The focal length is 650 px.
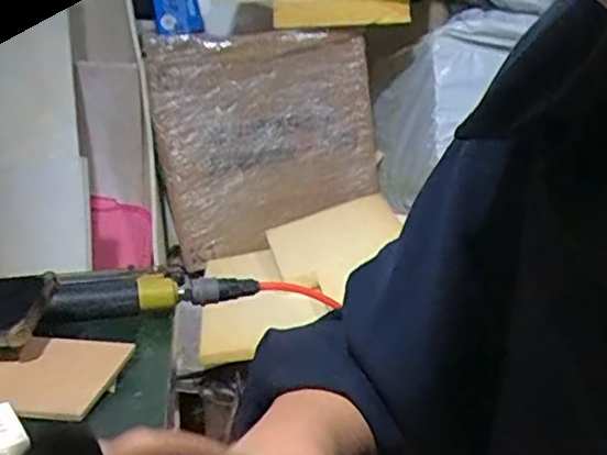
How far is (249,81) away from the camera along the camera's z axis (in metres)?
1.39

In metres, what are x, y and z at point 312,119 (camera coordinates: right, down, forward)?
(0.021, -0.247, 1.472)

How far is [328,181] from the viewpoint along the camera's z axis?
1515 millimetres

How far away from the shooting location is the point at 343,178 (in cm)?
153.9

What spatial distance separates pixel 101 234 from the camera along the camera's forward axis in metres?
1.53

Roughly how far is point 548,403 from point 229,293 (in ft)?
1.22

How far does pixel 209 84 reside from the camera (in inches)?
53.26

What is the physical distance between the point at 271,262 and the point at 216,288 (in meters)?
0.94

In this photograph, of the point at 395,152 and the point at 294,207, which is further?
the point at 395,152

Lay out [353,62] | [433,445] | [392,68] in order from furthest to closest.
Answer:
[392,68] → [353,62] → [433,445]

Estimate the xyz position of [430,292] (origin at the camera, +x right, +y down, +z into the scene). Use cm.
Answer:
(5.8, 3.0, 29.6)

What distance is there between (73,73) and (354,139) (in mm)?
644

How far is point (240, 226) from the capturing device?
4.891 feet

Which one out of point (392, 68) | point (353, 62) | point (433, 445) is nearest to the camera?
point (433, 445)

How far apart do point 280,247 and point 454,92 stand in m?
0.55

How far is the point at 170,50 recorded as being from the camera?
1294mm

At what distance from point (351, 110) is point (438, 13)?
365 mm

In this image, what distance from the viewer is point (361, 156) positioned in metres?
1.57

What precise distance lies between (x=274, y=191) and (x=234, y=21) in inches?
17.42

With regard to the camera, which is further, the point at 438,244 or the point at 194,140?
the point at 194,140

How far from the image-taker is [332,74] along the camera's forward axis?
1.43m

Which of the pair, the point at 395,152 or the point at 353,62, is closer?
the point at 353,62

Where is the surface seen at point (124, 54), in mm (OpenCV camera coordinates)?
(-465, -451, 1681)
